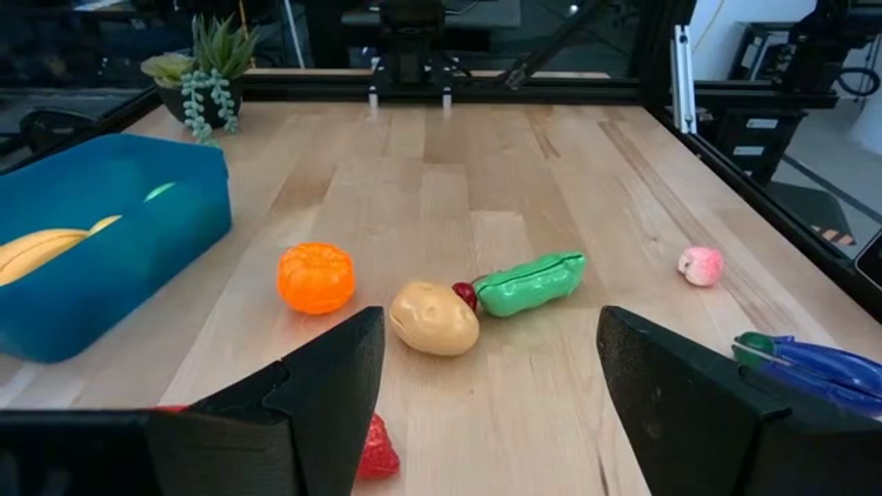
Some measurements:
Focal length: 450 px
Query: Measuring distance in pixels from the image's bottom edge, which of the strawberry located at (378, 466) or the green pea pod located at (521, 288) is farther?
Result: The green pea pod.
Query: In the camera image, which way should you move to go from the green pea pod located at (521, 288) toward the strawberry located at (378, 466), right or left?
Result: Left.
